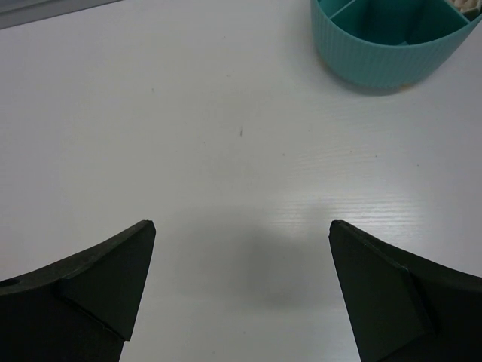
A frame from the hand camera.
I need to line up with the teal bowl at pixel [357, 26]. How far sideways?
Right 11.0 cm

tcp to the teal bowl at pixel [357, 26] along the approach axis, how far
21.3 cm

